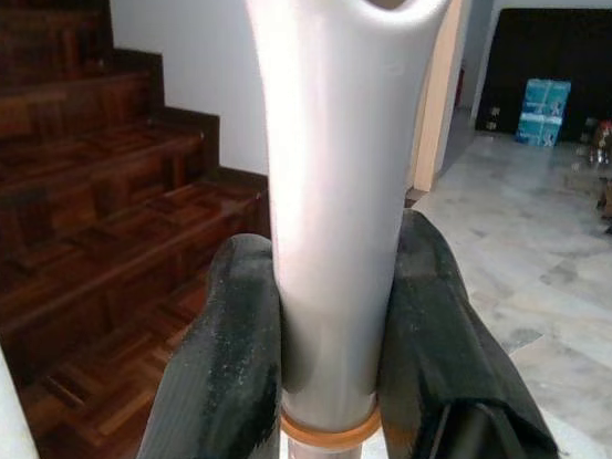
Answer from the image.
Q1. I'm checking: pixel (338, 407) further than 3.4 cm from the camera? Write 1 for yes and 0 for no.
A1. 1

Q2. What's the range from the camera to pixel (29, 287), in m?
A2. 0.854 m

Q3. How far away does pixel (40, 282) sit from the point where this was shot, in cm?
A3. 87.0 cm

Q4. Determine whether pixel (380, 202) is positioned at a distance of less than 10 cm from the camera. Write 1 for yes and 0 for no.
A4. 1

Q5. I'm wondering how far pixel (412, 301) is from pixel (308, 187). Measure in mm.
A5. 28 mm

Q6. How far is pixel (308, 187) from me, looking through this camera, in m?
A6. 0.062 m

